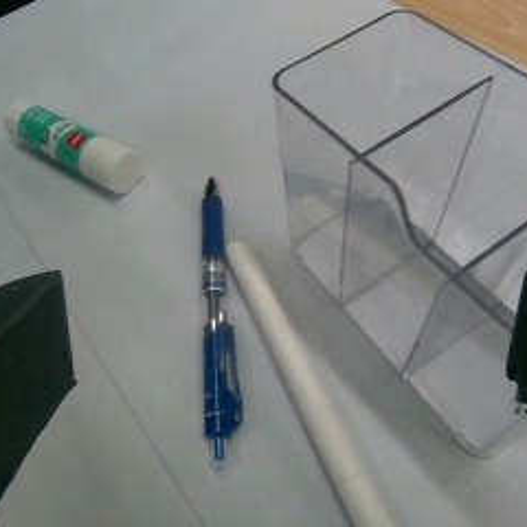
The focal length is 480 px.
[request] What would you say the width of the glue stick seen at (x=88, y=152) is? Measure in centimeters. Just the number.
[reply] 2.3
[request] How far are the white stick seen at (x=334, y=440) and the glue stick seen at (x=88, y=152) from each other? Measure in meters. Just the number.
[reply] 0.195
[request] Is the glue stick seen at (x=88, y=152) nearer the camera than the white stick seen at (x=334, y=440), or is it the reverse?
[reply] white stick
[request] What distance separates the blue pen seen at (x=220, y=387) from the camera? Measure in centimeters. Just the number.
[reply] 19.8
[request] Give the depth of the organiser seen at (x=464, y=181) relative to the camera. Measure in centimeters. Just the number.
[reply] 19.2
